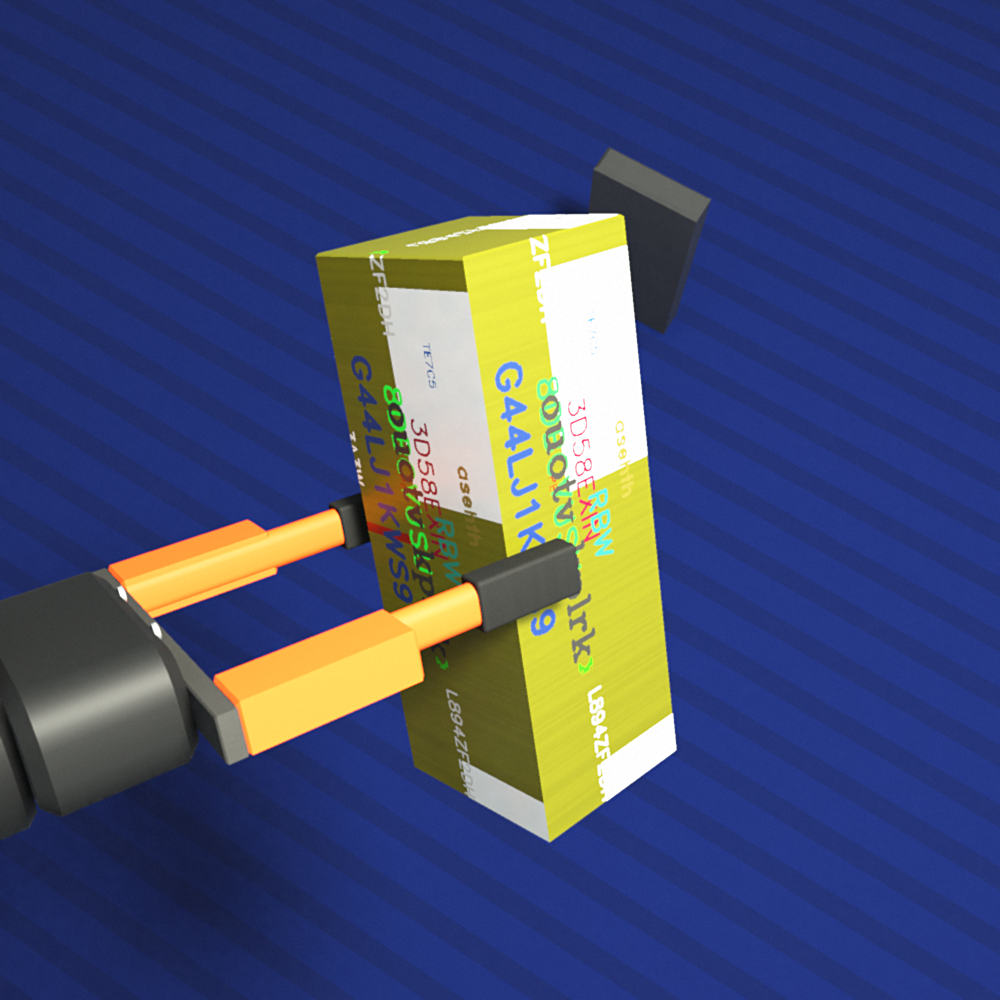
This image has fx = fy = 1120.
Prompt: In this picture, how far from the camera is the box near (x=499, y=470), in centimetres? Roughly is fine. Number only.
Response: 32

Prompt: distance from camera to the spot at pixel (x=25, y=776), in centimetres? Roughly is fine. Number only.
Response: 28

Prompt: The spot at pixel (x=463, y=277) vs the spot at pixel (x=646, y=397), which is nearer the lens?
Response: spot at pixel (x=463, y=277)

